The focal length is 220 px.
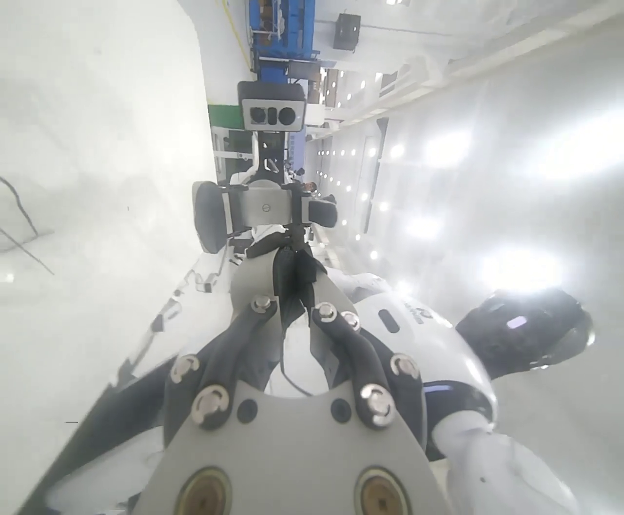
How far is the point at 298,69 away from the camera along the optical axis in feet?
15.732

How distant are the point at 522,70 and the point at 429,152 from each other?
1670 mm

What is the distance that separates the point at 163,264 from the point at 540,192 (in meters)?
4.847

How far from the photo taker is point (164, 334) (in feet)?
5.246

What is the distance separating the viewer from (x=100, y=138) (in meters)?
0.302

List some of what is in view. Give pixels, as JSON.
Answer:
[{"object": "thin black zip tie", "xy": [294, 235]}]

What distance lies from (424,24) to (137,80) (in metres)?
6.065

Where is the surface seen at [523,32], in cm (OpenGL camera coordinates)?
(340.3, 338.7, -330.6)

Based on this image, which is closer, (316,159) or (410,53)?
(410,53)

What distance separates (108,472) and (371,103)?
736.4 cm

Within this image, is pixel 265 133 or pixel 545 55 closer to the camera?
pixel 265 133

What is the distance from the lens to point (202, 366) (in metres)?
0.074

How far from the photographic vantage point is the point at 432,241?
15.670ft

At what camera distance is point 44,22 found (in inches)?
9.03

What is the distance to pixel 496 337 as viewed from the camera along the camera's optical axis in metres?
0.479

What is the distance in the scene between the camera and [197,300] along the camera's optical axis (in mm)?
2181

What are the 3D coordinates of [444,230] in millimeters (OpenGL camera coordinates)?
(3005, 526, -4517)

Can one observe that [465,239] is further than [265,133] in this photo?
Yes
